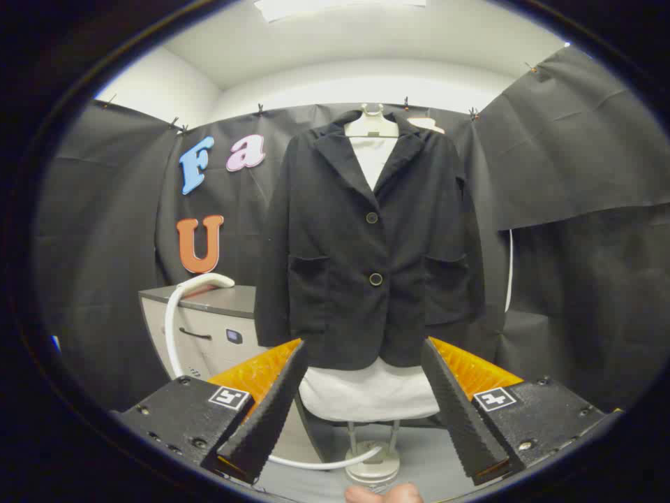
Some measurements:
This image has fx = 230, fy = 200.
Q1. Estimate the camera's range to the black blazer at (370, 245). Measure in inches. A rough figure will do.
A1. 16 inches

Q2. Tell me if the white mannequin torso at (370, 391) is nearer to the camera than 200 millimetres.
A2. no

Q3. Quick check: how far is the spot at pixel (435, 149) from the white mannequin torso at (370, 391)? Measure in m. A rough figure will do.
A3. 0.64 metres

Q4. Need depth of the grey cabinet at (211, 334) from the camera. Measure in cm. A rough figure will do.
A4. 45 centimetres

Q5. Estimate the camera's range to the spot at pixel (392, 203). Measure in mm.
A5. 426 millimetres

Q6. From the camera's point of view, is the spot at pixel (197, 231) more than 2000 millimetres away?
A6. no

